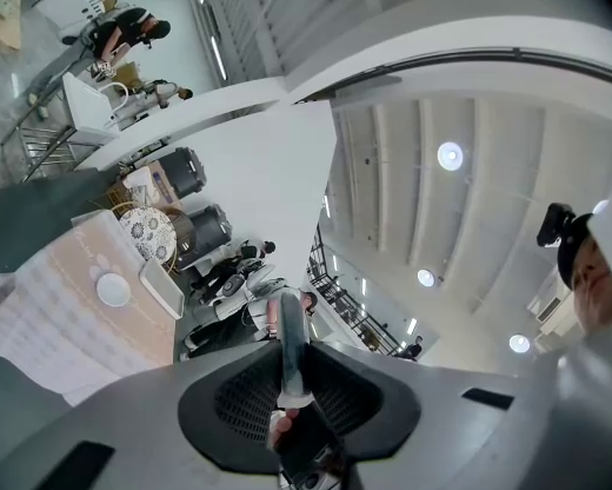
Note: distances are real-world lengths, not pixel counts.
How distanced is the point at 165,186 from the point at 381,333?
22.169 feet

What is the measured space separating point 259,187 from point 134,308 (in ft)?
9.126

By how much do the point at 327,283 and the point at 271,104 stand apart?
618.5 centimetres

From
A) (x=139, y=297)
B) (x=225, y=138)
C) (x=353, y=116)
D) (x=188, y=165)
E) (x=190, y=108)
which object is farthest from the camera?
(x=353, y=116)

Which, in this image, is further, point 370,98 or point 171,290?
point 370,98

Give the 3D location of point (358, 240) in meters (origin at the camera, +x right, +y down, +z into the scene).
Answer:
(2.327, -0.195, 7.812)

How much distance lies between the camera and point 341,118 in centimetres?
538.5

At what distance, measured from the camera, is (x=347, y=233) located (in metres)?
8.402

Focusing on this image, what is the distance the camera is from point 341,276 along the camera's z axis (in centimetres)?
757.8

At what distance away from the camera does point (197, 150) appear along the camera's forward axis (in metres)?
2.209

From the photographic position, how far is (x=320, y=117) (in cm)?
293.6

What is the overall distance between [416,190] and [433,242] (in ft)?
5.588

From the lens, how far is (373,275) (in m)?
6.560

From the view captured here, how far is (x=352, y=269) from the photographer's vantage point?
728.6 centimetres

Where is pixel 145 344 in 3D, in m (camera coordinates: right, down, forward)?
(-0.566, 0.348, 0.432)

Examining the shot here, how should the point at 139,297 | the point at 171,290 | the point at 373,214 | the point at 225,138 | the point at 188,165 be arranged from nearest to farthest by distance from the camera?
the point at 139,297, the point at 171,290, the point at 188,165, the point at 225,138, the point at 373,214

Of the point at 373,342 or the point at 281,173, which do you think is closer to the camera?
the point at 281,173

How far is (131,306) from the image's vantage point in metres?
0.457

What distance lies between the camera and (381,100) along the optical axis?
3805 millimetres

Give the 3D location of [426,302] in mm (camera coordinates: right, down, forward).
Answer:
(4082, 1851, 5248)

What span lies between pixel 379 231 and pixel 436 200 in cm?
240.4

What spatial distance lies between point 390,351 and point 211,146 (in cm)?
686.3

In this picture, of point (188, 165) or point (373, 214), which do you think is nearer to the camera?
point (188, 165)
